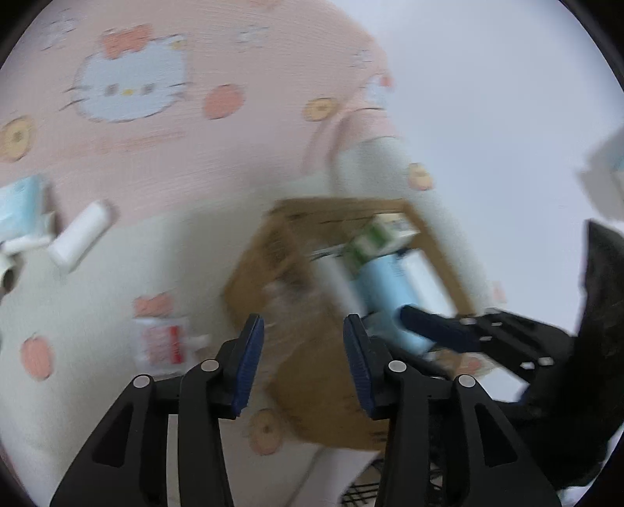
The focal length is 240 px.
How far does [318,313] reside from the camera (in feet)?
0.666

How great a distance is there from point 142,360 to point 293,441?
0.787 ft

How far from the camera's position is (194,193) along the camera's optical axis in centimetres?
38.4

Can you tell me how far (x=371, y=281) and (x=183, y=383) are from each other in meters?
0.312

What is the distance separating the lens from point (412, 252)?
0.389 m

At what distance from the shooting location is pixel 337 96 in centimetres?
43.4

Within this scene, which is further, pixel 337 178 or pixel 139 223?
pixel 337 178

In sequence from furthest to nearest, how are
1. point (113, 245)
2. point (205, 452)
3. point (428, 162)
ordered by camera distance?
point (428, 162), point (113, 245), point (205, 452)

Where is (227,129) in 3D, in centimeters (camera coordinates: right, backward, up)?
(-14.5, -36.5, 23.4)

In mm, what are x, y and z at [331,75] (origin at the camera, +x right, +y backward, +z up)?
(46, -390, 384)

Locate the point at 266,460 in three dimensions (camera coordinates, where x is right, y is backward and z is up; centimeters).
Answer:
(-6.0, -24.4, -27.7)

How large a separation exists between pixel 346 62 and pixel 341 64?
16mm

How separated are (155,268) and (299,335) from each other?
0.770ft

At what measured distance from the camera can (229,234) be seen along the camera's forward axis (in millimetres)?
398

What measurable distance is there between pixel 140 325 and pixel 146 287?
0.186ft

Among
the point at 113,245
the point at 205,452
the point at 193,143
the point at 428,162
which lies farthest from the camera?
the point at 428,162

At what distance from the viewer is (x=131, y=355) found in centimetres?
22.5

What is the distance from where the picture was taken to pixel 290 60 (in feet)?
1.066

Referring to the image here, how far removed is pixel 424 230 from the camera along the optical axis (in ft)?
1.272

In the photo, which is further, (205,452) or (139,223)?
(139,223)

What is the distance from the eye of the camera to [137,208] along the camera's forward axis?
0.311 meters

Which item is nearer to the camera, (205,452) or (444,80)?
(205,452)

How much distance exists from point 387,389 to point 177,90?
419 mm
